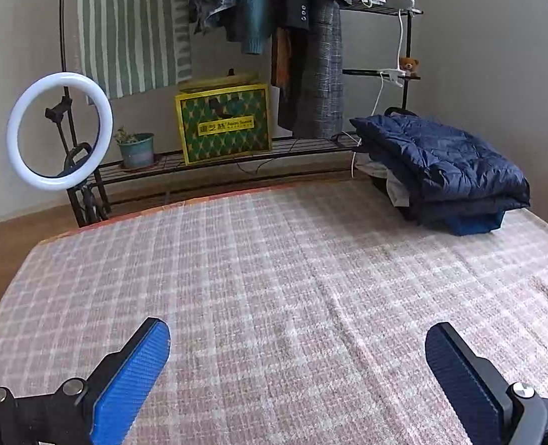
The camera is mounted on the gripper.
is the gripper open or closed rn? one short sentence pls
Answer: The gripper is open.
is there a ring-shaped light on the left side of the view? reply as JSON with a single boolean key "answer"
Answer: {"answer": true}
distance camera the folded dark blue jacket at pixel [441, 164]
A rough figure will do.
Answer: approximately 17 inches
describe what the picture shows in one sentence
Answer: A gripper with blue-padded jaws faces a surface covered in a checked cloth with a dark blue padded item folded on it, and behind it are a ring light, a potted plant, a green and yellow box and a black rack with hanging clothes.
